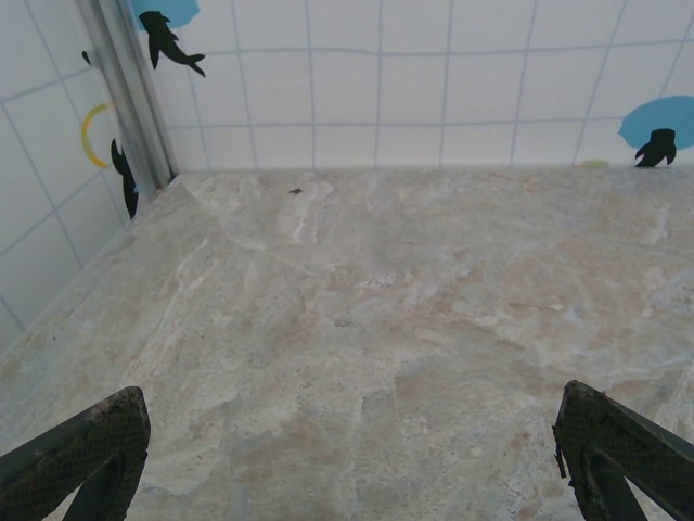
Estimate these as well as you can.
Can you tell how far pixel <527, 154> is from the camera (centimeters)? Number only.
47.9
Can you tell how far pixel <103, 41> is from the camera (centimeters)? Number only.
41.7
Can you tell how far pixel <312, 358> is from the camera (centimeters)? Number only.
25.4
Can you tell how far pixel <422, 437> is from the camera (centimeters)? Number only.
21.0
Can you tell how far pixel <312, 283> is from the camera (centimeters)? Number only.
31.2
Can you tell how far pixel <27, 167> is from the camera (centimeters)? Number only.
34.7
